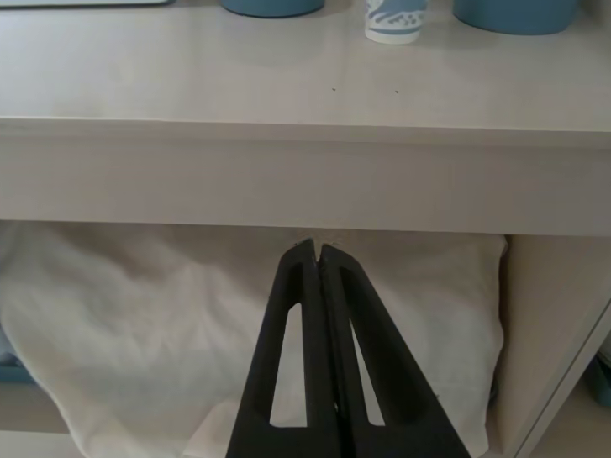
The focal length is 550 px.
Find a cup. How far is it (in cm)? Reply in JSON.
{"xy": [396, 8], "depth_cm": 48.8}
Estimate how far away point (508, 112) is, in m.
0.416
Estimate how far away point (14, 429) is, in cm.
77.2
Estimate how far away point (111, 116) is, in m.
0.418
